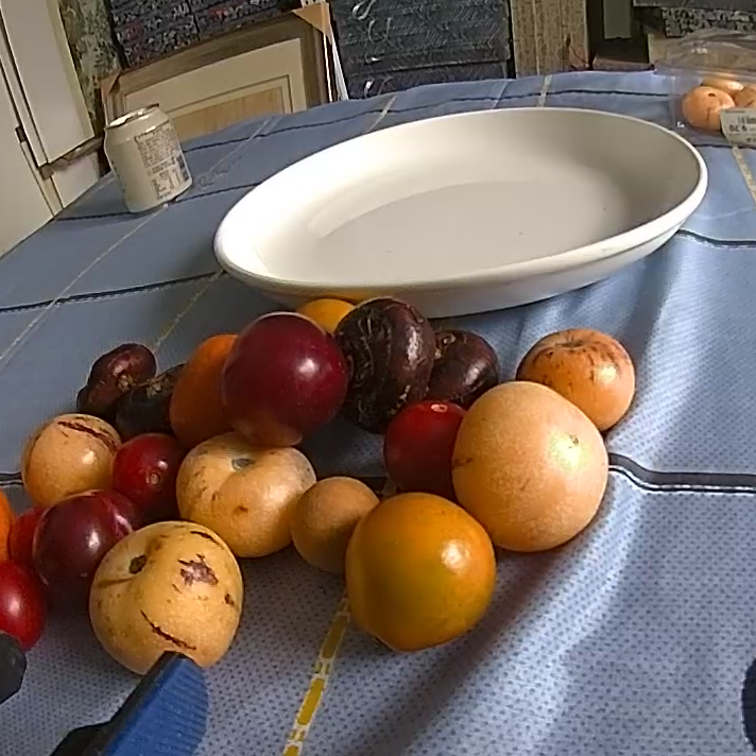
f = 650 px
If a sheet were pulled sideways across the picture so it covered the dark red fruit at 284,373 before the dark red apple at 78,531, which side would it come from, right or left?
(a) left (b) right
b
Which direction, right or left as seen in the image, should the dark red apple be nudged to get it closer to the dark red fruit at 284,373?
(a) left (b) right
b
